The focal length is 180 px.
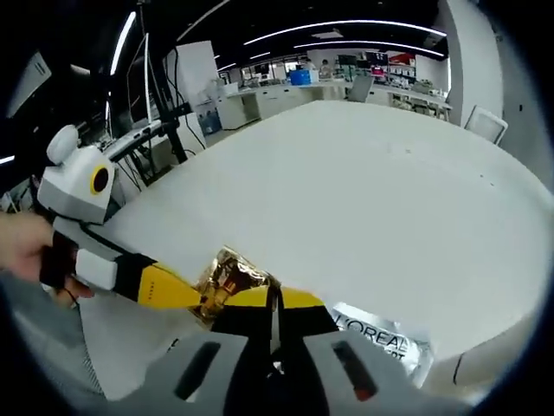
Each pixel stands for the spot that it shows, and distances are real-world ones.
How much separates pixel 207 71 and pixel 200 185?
4.430 meters

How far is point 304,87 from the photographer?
81.91 inches

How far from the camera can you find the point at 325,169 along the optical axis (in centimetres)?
27.4

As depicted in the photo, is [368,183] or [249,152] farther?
[249,152]

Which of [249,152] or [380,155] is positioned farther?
[249,152]

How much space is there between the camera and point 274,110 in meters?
2.476

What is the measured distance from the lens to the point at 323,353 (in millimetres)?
45

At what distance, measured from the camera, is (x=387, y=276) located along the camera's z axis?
0.419ft

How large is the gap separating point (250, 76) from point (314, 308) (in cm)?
583.8

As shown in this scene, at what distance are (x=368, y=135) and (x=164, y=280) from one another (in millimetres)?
454

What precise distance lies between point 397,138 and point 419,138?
82 mm

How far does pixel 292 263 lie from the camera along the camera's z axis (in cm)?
16.0

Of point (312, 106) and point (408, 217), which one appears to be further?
point (312, 106)

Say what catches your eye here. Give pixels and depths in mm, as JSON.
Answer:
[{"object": "table", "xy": [382, 182], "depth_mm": 225}, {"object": "crumpled gold sachet", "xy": [227, 279], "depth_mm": 124}]

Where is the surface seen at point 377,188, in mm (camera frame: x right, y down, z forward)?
(139, -26, 217)

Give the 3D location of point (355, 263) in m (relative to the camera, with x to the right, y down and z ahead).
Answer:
(0.072, 0.049, 0.146)

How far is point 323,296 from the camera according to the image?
129mm

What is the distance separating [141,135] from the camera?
0.996ft
